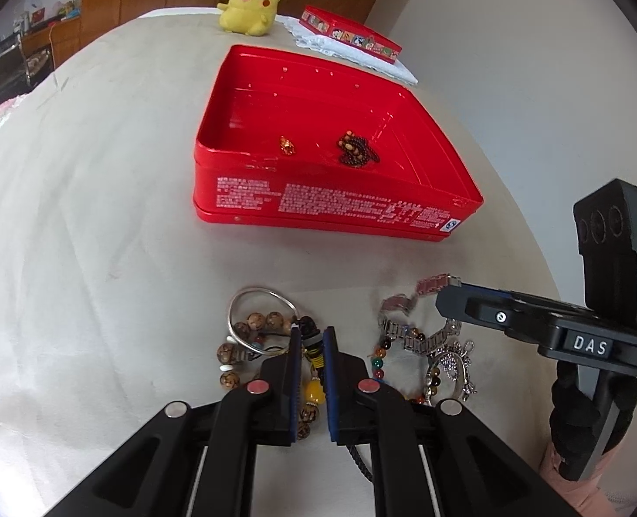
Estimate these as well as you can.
Quick one: the spot at (x=330, y=157) or the red tin near (x=333, y=214), which is farther out from the camera?
=> The spot at (x=330, y=157)
How far is it from the spot at (x=330, y=157) over to the red tin near (x=333, y=214)?
=> Roughly 10.2cm
Tell which is farther away: the spot at (x=529, y=154) or the spot at (x=265, y=342).
=> The spot at (x=529, y=154)
Depth estimate for the spot at (x=342, y=394), please.
=> Roughly 7.7cm
